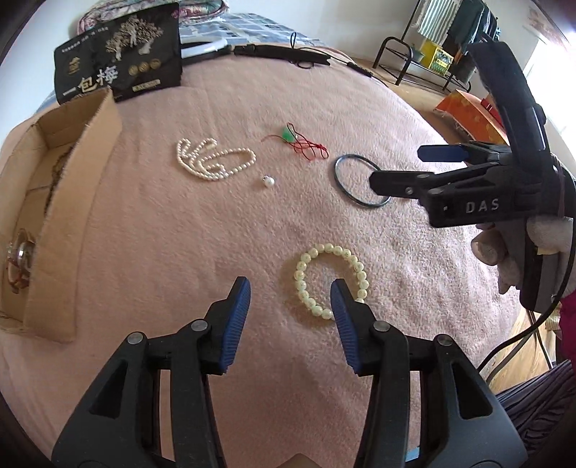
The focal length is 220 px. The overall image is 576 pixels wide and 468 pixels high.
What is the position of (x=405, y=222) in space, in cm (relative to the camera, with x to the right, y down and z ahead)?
(12.1, -0.5, 20.9)

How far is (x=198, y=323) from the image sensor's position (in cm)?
7.5

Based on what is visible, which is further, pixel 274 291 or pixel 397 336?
pixel 274 291

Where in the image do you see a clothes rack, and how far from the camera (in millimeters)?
[409, 59], 1179 millimeters

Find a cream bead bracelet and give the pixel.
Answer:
[301, 268]

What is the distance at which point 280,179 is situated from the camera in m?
0.20

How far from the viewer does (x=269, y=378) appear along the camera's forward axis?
0.12 metres

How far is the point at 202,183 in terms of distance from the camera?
0.612 ft

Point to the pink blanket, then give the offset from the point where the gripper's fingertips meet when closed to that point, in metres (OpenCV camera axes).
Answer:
[202, 252], offset (-0.064, -0.016, 0.026)

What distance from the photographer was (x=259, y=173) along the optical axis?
203 millimetres

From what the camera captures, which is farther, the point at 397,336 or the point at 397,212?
the point at 397,212

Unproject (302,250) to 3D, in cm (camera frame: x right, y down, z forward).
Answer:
(1.1, 1.8, 17.3)

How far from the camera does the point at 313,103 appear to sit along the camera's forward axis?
0.29 metres

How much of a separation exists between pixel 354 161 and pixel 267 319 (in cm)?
18.9

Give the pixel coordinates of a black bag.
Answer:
(119, 64)

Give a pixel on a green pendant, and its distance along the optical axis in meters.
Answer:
(302, 145), 0.232 meters

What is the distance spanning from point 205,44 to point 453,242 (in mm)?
542

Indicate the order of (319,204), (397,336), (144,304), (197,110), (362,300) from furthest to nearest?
(197,110)
(319,204)
(362,300)
(144,304)
(397,336)

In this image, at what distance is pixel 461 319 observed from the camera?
16.4cm

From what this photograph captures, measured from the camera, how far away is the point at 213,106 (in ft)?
0.82

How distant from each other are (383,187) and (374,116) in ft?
0.76

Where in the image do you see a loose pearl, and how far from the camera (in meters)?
(268, 181), 0.196 meters

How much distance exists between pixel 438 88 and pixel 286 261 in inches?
121.92
